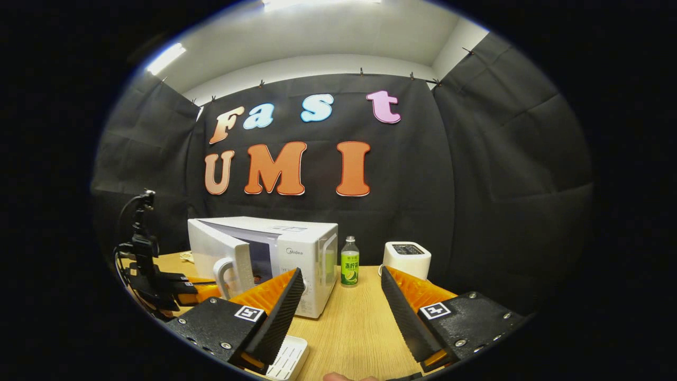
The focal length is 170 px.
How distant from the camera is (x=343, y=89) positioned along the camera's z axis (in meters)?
0.865

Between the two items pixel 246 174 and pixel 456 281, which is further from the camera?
pixel 246 174

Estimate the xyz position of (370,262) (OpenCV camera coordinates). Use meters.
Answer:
(0.149, 0.382, 0.769)

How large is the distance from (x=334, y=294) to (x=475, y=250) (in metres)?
0.672

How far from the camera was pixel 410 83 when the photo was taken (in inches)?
32.82

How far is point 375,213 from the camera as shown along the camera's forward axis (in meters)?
0.787

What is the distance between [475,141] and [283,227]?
0.959 m

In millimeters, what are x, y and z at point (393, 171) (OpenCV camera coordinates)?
(260, -131, 795)

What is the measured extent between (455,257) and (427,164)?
0.580 metres

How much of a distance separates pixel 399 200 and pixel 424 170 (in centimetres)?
22.7

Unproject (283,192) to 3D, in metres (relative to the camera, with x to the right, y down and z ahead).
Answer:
(-0.293, -0.010, 0.826)

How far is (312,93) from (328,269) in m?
1.067

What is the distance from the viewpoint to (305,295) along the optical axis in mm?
301

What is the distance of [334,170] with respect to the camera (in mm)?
819

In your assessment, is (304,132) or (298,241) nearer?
(298,241)

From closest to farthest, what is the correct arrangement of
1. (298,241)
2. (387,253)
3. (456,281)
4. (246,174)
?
(298,241)
(387,253)
(456,281)
(246,174)

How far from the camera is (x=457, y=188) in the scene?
731mm

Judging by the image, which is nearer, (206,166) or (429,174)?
(429,174)

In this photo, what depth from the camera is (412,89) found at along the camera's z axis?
2.697 feet

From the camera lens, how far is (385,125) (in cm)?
82.0

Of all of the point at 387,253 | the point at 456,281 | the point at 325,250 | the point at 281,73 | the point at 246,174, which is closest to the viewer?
the point at 325,250

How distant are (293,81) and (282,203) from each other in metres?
0.968

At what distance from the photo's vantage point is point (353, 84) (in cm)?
86.7
